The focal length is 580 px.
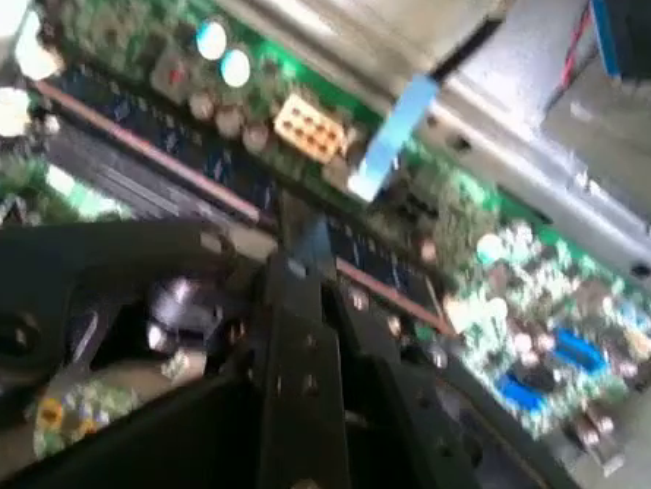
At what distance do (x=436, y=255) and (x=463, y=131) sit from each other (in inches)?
1.63

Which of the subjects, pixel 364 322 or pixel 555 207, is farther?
pixel 555 207

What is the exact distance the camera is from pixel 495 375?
0.729ft

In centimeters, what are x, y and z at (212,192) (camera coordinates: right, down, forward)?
(-3.1, -1.4, 15.6)

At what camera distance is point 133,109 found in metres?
0.155

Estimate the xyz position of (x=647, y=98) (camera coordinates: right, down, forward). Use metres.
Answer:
(0.079, -0.036, 0.149)

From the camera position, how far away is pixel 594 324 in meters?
0.213

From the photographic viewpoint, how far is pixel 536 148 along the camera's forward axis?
0.197 metres

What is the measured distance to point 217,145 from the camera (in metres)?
0.165

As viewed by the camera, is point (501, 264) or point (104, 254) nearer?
point (104, 254)

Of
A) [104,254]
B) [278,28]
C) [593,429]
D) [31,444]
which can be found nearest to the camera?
[31,444]

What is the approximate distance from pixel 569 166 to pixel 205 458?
16.9cm

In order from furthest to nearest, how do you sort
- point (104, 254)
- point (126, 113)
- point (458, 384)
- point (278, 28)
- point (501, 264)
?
point (501, 264)
point (278, 28)
point (126, 113)
point (458, 384)
point (104, 254)

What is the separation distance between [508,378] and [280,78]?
0.136 metres

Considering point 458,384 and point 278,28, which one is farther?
point 278,28

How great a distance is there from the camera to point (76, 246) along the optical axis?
87 millimetres

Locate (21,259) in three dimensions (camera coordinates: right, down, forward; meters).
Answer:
(-0.043, 0.002, 0.078)

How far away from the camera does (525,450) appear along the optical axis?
0.330 feet

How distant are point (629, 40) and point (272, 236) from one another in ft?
0.311

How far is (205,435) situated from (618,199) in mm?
178

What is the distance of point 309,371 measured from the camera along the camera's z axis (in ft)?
0.284

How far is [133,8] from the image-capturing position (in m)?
0.158

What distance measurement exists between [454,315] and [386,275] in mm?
30
